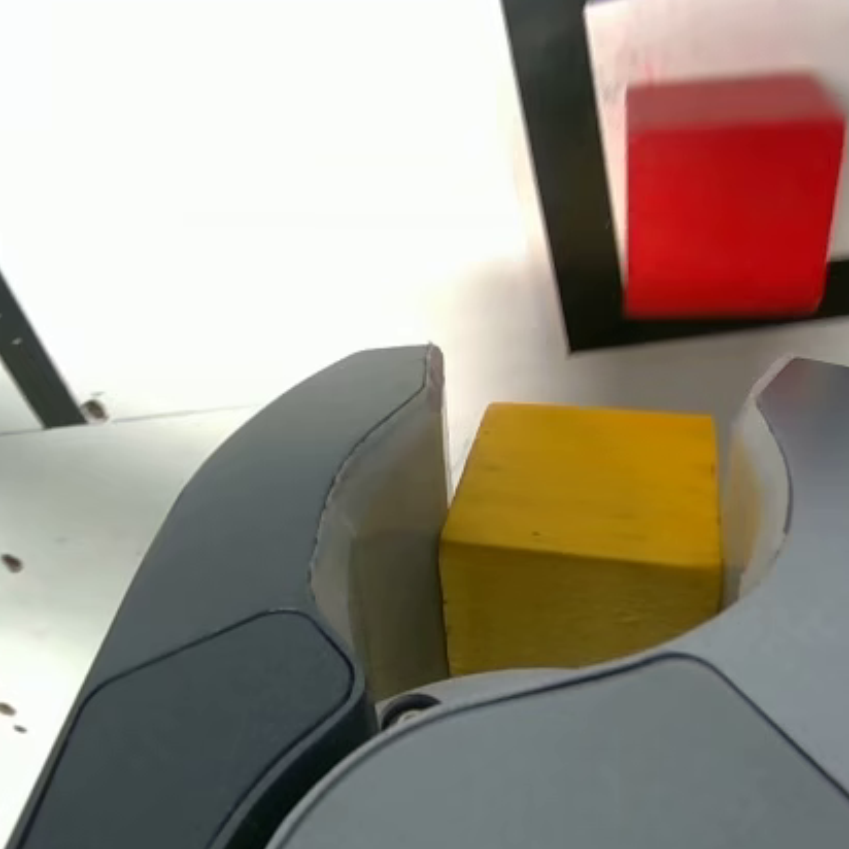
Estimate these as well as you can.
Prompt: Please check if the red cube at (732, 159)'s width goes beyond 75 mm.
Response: no

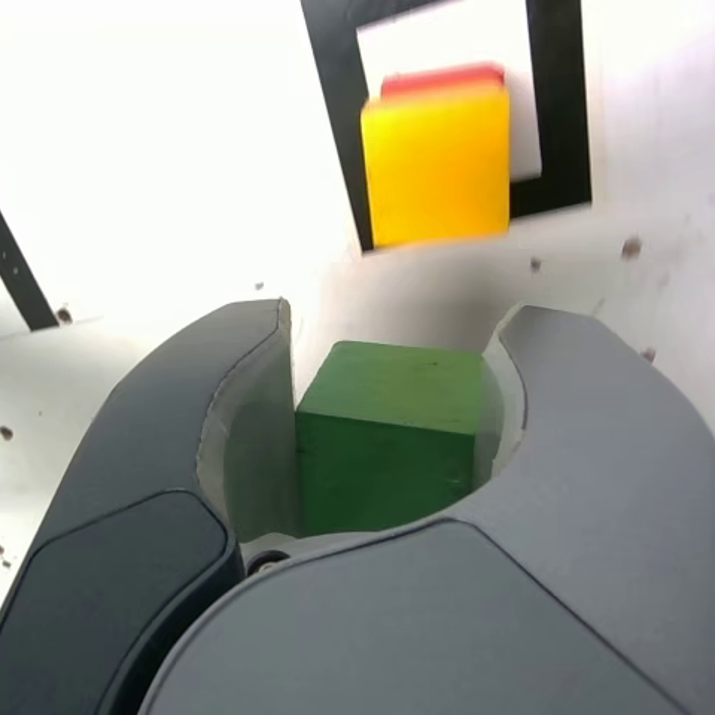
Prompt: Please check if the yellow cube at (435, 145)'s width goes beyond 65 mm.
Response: no

